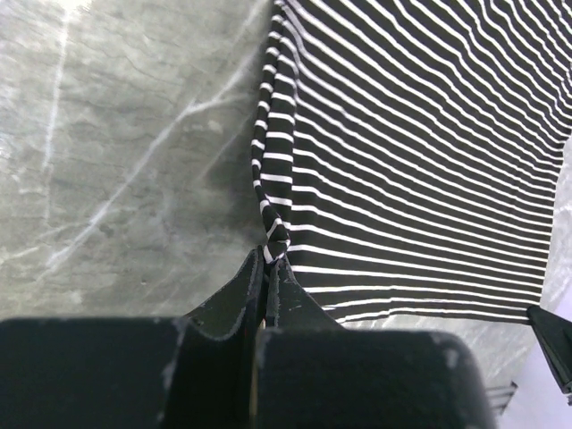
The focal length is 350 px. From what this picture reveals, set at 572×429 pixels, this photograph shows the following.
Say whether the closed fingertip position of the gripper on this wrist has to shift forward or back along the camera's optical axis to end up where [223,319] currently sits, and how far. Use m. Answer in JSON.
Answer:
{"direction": "back", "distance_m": 0.072}

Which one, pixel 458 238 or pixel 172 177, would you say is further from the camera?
pixel 458 238

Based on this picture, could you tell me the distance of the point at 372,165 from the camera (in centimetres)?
25.0

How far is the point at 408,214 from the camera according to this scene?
0.945 ft

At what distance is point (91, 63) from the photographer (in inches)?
6.00

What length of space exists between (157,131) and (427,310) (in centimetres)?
30.3

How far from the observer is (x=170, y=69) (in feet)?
0.56

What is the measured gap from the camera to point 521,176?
1.170ft

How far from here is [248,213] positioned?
0.731 feet

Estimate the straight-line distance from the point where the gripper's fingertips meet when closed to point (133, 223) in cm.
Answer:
8.6

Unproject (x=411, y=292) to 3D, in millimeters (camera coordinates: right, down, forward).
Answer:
(118, 71, 324)

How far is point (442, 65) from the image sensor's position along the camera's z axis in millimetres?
251

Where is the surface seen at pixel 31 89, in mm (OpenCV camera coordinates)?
(-106, -53, 145)

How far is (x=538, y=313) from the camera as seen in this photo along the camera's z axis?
0.38 meters

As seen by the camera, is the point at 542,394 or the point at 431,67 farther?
the point at 542,394

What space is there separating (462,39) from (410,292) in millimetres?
212

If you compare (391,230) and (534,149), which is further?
(534,149)

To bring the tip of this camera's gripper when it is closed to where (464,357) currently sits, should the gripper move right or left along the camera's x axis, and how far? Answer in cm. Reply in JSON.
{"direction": "right", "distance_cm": 2.3}

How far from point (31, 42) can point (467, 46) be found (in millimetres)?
273

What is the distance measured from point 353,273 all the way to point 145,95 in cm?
19.0

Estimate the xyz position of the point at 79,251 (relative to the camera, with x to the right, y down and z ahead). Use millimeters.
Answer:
(-106, 18, 178)

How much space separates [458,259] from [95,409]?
0.37m

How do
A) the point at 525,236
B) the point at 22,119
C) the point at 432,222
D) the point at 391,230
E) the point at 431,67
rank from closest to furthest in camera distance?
the point at 22,119 < the point at 431,67 < the point at 391,230 < the point at 432,222 < the point at 525,236

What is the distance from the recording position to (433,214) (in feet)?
1.00

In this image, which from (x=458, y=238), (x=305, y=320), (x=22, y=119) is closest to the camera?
(x=305, y=320)

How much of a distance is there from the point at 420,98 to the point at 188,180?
0.17 meters

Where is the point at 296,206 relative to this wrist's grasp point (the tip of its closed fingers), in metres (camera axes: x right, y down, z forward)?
(0.013, -0.025, 0.073)
